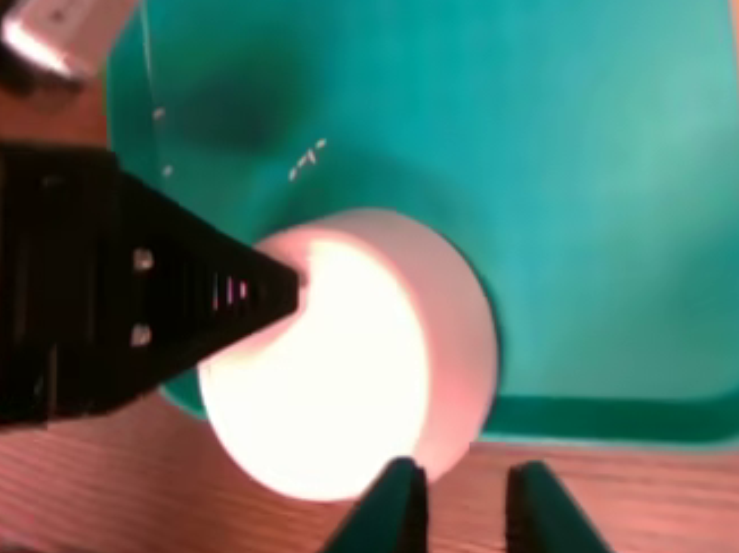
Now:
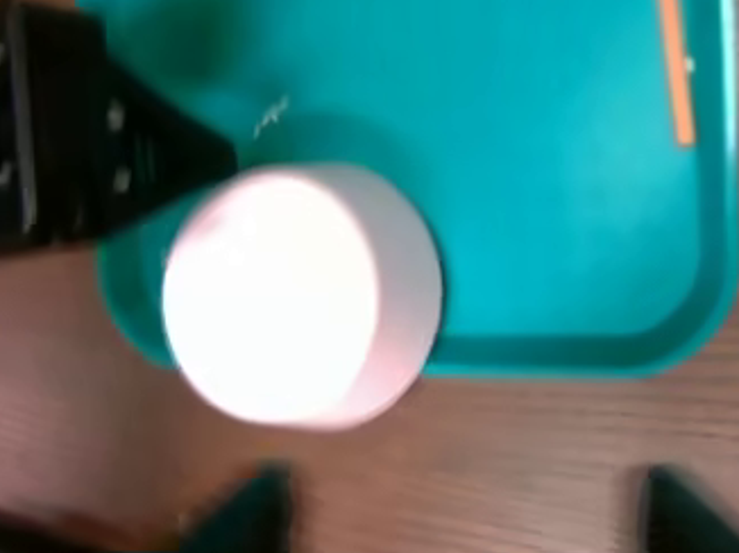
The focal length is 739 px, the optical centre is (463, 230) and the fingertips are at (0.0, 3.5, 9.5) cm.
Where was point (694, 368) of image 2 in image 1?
out of view
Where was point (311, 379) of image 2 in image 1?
[354, 458]
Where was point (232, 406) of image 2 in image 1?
[274, 486]
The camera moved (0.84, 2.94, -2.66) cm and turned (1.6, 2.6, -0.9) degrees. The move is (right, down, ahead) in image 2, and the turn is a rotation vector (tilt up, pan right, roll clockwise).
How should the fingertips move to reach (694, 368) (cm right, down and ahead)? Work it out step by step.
In image 1: out of view, so can't triangulate
Depth by eye ≈ 29.5 cm
Right of the camera = (x - centre x) × depth / focal length = (694 - 463) × 29.5 / 739 = 9.2 cm
Down from the camera = (y - centre y) × depth / focal length = (368 - 230) × 29.5 / 739 = 5.5 cm
From the fingertips = (right, down, depth) - fingertips = (9.2, 5.5, 29.5) - (0.0, 3.5, 9.5) = (9.2, 2.0, 20.0) cm
Between the fingers? no
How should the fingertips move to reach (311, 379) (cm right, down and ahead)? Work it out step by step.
In image 1: (354, 458)
Lens distortion: small
Without the rotation = (354, 458) rotated by (-1.6, -2.6, 0.9) degrees = (315, 481)
Parallax in y = 481 - 379 = 102 px
Pixels from centre = 481 - 230 = 251 px
Depth = (focal length × move down - pixels from centre × move ahead) / parallax = (739 × 2.94 - 251 × (-2.66)) / 102 = (2172.66 - (-667.66)) / 102 = 2840.32 / 102 = 27.8 cm
Right of the camera = (x - centre x) × depth / focal length = (311 - 463) × 27.8 / 739 = -5.7 cm
Down from the camera = (y - centre y) × depth / focal length = (379 - 230) × 27.8 / 739 = 5.6 cm
From the fingertips = (right, down, depth) - fingertips = (-5.7, 5.6, 27.8) - (0.0, 3.5, 9.5) = (-5.7, 2.1, 18.3) cm
Between the fingers? no
